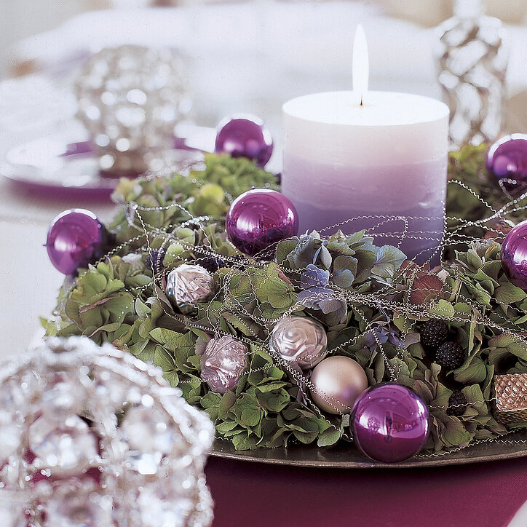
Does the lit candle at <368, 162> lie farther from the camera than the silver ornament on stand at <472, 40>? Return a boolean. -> False
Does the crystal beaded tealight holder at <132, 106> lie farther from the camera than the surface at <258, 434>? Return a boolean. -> True
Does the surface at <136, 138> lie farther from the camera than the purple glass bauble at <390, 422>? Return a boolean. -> True
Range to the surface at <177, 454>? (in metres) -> I'd estimate 0.597 metres.
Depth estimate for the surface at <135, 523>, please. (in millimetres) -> Roughly 592 millimetres from the viewpoint.
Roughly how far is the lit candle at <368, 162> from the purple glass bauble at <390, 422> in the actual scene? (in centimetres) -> Just about 16.2 centimetres.
